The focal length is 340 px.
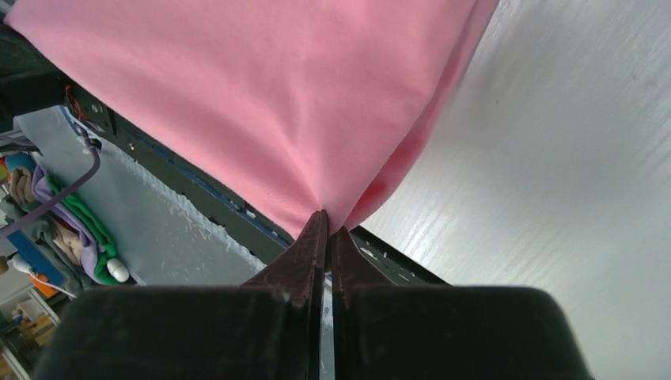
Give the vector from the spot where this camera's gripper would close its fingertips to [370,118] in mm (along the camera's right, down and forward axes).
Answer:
(18, -49, 0)

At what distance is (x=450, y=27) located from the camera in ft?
0.439

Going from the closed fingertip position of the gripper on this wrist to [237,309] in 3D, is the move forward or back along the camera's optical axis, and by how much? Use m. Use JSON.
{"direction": "back", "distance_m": 0.117}

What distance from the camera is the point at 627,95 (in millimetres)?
121

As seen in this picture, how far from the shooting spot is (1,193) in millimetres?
689

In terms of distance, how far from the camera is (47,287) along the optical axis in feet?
2.306

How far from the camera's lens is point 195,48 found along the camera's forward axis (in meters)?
0.176

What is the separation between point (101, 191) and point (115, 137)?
0.193 metres

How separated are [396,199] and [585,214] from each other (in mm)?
93

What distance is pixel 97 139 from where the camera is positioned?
441mm

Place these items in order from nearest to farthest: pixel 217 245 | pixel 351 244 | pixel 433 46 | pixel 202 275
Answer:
1. pixel 351 244
2. pixel 433 46
3. pixel 217 245
4. pixel 202 275

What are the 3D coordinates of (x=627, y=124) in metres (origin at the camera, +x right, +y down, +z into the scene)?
(0.107, -0.025, 0.125)

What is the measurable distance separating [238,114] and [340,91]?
0.184 feet

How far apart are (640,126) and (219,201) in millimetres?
305

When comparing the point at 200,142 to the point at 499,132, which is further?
the point at 200,142

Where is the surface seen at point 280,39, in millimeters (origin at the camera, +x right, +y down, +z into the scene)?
(-27, -72, 161)

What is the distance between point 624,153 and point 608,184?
0.55 inches

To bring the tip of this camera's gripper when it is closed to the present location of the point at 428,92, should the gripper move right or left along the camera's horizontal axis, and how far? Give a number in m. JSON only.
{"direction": "right", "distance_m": 0.041}

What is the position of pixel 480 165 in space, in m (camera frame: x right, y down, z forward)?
(0.069, -0.013, 0.165)

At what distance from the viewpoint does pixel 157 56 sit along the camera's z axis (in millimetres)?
180

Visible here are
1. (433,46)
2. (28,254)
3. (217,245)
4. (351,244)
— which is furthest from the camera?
(28,254)

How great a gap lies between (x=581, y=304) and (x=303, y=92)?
0.173 m

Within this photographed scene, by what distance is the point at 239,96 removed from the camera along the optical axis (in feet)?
0.565

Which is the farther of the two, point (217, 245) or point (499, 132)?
point (217, 245)

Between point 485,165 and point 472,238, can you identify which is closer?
point 485,165

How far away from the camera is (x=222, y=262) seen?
39.5 cm

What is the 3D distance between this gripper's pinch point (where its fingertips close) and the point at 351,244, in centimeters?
3.6
